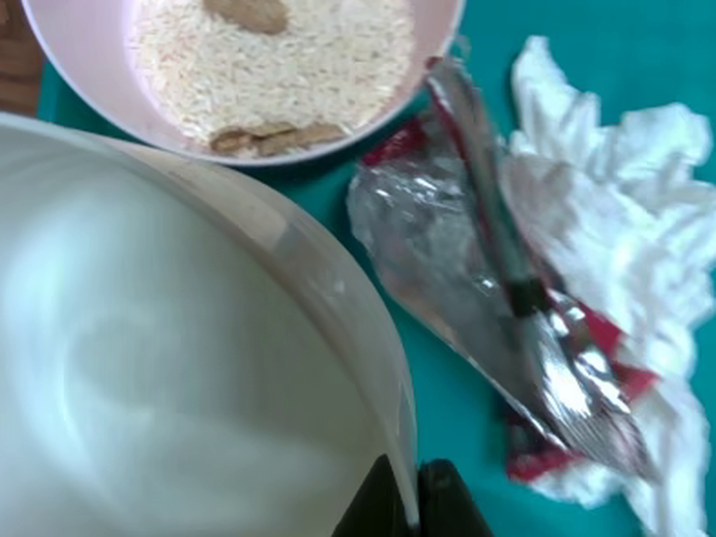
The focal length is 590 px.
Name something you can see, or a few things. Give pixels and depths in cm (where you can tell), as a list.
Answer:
- empty bowl (70,348): 13.1 cm
- crumpled napkins (631,184)
- red-and-silver wrapper (489,293): 15.4 cm

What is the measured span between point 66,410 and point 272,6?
134mm

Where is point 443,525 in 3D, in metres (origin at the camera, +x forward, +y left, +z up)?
(0.068, -0.010, -0.030)

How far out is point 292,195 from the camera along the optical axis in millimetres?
206

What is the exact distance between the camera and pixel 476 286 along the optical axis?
6.19 inches

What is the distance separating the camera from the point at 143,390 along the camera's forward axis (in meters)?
0.129

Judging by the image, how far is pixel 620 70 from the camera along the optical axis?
0.213m

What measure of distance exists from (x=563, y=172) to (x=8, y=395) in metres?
0.141

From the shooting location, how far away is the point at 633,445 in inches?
5.79

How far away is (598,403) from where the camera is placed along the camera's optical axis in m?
0.143

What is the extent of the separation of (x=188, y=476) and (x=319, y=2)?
153mm

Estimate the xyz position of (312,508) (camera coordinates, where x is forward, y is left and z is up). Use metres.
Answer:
(0.122, 0.009, -0.049)

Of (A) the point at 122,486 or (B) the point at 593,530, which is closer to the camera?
(A) the point at 122,486

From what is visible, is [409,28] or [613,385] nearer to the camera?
[613,385]

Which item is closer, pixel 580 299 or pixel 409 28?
pixel 580 299

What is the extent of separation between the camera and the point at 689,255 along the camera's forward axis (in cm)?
17.1

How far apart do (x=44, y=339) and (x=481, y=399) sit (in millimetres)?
133

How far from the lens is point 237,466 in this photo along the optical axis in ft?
0.414
